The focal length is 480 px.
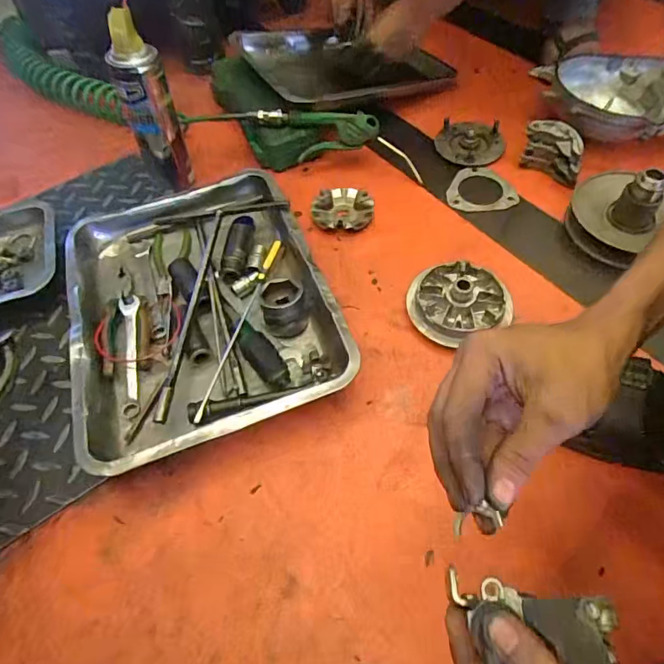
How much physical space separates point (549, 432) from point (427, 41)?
0.76 m

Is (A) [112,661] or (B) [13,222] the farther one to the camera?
(B) [13,222]

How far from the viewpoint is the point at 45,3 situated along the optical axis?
88.7cm

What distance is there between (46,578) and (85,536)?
4.2 cm

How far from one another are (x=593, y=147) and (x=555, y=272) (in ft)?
0.76

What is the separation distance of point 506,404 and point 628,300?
0.304 feet

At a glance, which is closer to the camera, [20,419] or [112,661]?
[112,661]

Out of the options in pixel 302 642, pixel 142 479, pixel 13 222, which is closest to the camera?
pixel 302 642

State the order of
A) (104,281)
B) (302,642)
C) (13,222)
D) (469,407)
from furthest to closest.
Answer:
1. (13,222)
2. (104,281)
3. (302,642)
4. (469,407)

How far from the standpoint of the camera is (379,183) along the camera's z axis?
0.70 meters

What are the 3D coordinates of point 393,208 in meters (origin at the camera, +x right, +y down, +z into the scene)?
(0.091, -0.181, 0.690)

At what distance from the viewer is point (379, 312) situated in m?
0.60

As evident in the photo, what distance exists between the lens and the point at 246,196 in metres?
0.68

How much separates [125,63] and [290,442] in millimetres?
510

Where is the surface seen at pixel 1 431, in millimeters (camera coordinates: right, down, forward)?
(-360, 107, 543)

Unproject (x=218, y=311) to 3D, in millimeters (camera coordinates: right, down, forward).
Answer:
(-138, -25, 589)

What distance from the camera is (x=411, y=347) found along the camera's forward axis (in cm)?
56.4

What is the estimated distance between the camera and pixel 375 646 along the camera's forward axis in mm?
407

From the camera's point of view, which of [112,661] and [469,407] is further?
[112,661]

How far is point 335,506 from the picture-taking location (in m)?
0.47

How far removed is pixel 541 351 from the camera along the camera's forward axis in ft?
0.82

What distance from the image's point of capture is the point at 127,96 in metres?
0.63

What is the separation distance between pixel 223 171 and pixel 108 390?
0.46 m
